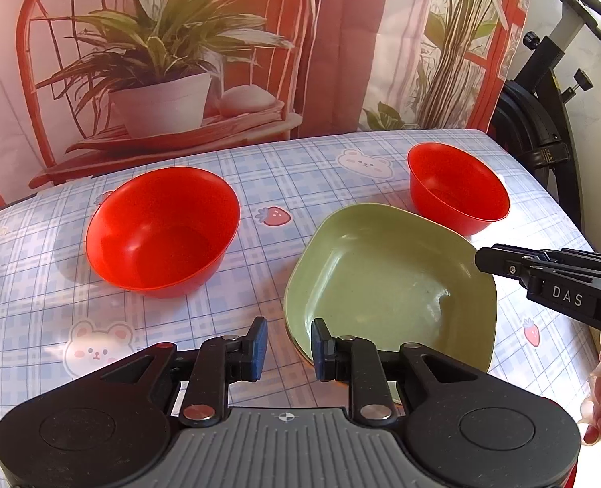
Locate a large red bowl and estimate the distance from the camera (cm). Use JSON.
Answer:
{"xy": [164, 230], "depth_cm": 23.7}

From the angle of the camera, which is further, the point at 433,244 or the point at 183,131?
the point at 183,131

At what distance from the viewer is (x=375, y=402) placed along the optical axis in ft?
0.205

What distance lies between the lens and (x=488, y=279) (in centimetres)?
19.4

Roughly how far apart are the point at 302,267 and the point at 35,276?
0.826 feet

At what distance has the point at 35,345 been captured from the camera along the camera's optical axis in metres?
0.162

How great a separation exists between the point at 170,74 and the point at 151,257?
258mm

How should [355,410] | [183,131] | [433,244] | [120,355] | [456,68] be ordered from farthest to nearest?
[456,68] → [183,131] → [433,244] → [120,355] → [355,410]

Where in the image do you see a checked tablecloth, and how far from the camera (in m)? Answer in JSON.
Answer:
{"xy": [32, 283], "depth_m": 0.195}

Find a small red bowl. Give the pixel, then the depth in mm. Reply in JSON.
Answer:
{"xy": [457, 186], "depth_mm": 302}

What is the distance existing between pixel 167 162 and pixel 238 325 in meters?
0.224

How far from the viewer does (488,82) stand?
0.494 meters

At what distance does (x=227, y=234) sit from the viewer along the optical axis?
207 mm

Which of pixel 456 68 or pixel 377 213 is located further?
pixel 456 68

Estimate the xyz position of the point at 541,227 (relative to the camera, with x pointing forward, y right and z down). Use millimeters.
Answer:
(311, 330, -25)

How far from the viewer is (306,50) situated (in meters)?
0.374

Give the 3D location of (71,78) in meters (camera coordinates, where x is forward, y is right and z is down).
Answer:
(0.255, -0.290, -0.218)

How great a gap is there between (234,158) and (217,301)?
0.180 m

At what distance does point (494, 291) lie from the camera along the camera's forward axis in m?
0.184

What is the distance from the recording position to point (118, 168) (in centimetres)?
39.3

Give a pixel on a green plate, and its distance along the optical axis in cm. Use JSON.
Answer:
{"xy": [393, 287], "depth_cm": 21.4}
